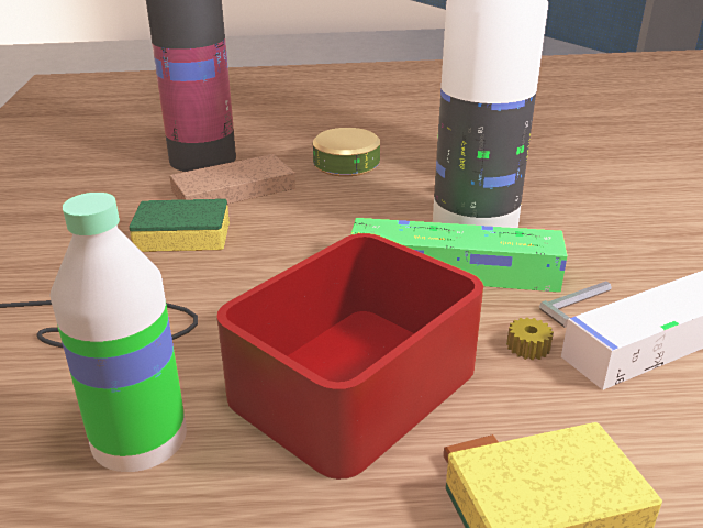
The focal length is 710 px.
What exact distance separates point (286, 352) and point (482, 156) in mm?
262

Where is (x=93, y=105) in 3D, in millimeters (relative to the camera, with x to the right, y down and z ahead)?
(-412, -254, 1127)

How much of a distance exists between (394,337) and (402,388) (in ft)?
0.40

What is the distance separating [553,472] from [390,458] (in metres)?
0.11

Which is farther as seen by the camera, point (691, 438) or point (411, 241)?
point (411, 241)

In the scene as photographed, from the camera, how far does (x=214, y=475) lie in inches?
18.72

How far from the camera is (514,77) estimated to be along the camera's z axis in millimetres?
635

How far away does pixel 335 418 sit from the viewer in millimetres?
445

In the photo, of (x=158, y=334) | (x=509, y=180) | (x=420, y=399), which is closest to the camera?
(x=158, y=334)

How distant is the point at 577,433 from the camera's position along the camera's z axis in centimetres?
46.6

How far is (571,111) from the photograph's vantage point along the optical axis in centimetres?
107.6

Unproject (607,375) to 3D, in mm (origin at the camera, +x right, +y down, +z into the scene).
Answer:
(191, 83, 543)

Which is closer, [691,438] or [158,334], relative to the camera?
[158,334]

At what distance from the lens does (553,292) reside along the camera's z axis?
665mm

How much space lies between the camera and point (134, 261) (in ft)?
1.39

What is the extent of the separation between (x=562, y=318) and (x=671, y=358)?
8.8 cm

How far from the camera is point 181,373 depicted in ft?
1.85
